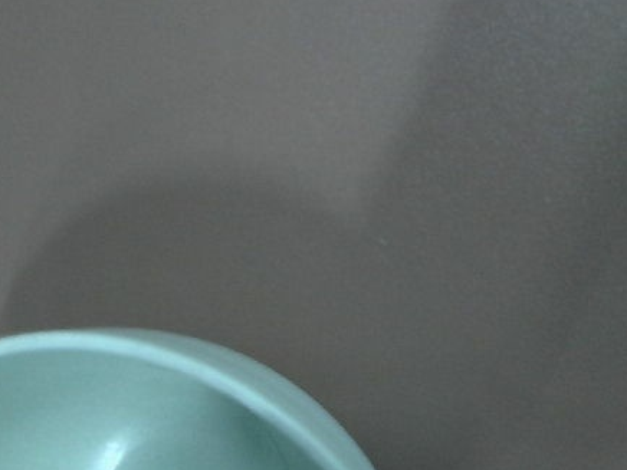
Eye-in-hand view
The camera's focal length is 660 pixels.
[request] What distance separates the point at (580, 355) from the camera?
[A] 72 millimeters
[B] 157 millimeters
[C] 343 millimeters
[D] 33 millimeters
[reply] B
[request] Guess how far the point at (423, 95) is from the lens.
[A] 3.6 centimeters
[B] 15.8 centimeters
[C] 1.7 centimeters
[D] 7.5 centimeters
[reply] B
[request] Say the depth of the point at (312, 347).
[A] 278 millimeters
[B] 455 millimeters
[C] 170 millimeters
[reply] C
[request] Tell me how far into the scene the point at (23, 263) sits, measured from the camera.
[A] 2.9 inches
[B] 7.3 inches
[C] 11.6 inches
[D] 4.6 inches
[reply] B
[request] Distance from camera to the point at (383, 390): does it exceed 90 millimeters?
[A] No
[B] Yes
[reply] B
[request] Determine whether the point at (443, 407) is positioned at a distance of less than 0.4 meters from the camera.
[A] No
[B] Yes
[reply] B
